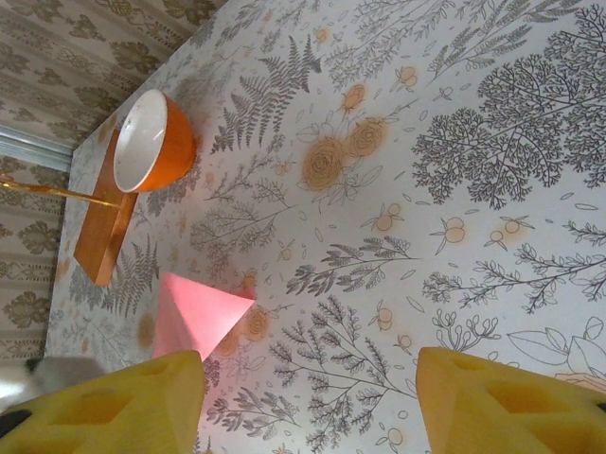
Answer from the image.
From the camera's viewpoint, the closer of the spot at pixel (25, 38) and the spot at pixel (535, 325) is the spot at pixel (535, 325).
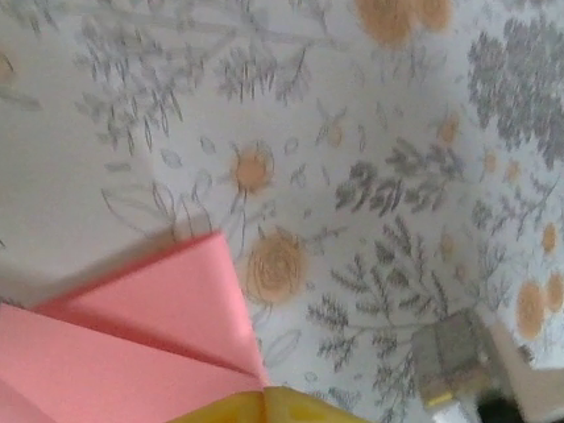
From the camera's viewpoint, the closer of the spot at pixel (438, 202) and the spot at pixel (153, 352) is the spot at pixel (153, 352).
